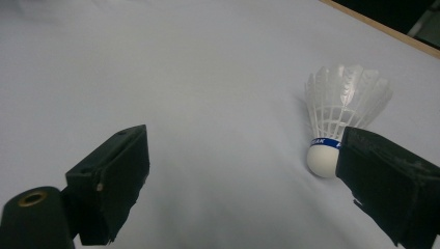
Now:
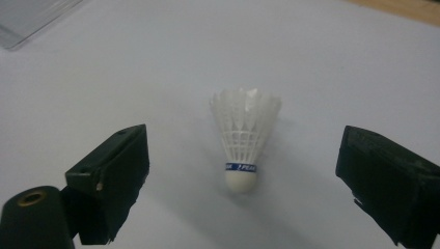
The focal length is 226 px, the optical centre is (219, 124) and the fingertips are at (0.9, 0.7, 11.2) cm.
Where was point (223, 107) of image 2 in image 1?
[318, 84]
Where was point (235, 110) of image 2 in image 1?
[329, 85]
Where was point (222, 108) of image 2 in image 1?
[317, 85]
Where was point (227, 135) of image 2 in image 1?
[319, 111]
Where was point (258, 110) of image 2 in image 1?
[358, 86]
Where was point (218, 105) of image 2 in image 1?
[313, 83]
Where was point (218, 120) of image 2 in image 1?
[311, 97]
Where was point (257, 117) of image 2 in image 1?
[356, 93]
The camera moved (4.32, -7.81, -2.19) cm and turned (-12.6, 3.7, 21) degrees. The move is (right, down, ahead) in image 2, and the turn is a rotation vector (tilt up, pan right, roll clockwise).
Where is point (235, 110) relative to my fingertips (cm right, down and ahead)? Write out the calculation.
In image 1: (329, 85)
Lens distortion: small
Without the rotation = (329, 85) rotated by (12.6, -3.7, -21) degrees = (289, -4)
Parallax in y = -4 − 110 = -114 px
Pixels from centre = -4 − 124 = -128 px
Depth = (focal length × move down − pixels from centre × move ahead) ÷ parallax = (226 × (-7.81) − (-128) × (-2.19)) ÷ (-114) = (-1765.06 − 280.32) ÷ (-114) = -2045.38 ÷ (-114) = 17.9 cm
Right of the camera = (x − centre x) × depth ÷ focal length = (235 − 219) × 17.9 ÷ 226 = 1.3 cm
Down from the camera = (y − centre y) × depth ÷ focal length = (110 − 124) × 17.9 ÷ 226 = -1.1 cm
Offset = (right, down, depth) − fingertips = (1.3, -1.1, 17.9) − (0.9, 0.7, 11.2) = (0.4, -1.8, 6.7) cm
If I closed now, would that point be between the fingertips? no
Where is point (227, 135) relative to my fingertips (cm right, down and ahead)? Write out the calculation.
In image 1: (319, 111)
Lens distortion: small
Without the rotation = (319, 111) rotated by (12.6, -3.7, -21) degrees = (286, 28)
Parallax in y = 28 − 135 = -107 px
Pixels from centre = 28 − 124 = -96 px
Depth = (focal length × move down − pixels from centre × move ahead) ÷ parallax = (226 × (-7.81) − (-96) × (-2.19)) ÷ (-107) = (-1765.06 − 210.24) ÷ (-107) = -1975.3 ÷ (-107) = 18.5 cm
Right of the camera = (x − centre x) × depth ÷ focal length = (227 − 219) × 18.5 ÷ 226 = 0.7 cm
Down from the camera = (y − centre y) × depth ÷ focal length = (135 − 124) × 18.5 ÷ 226 = 0.9 cm
Offset = (right, down, depth) − fingertips = (0.7, 0.9, 18.5) − (0.9, 0.7, 11.2) = (-0.2, 0.2, 7.3) cm
If I closed now, would that point be between the fingertips? no
